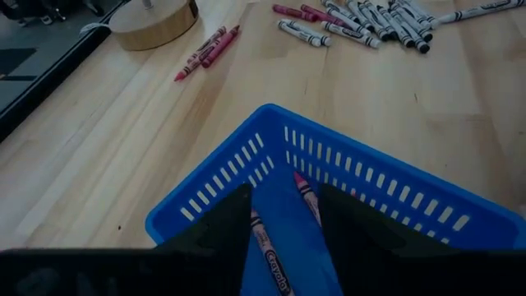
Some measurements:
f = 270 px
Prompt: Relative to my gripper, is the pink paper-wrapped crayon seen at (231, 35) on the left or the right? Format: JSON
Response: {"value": "left"}

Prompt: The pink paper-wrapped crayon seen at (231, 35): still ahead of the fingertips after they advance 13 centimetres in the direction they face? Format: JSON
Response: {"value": true}

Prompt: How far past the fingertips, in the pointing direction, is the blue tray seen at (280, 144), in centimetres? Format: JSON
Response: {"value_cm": 9.3}

